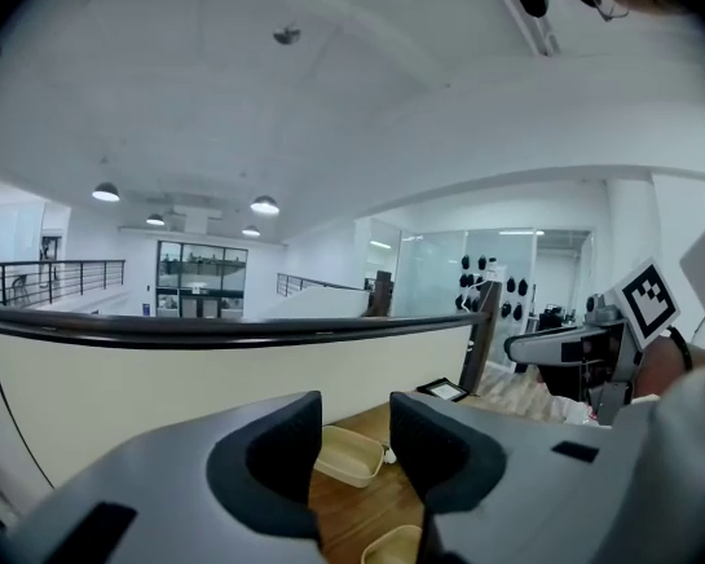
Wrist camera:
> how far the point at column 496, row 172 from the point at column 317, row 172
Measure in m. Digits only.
3.40
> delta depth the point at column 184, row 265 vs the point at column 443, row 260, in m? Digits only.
0.83
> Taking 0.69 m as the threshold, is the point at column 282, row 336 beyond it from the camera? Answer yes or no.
no
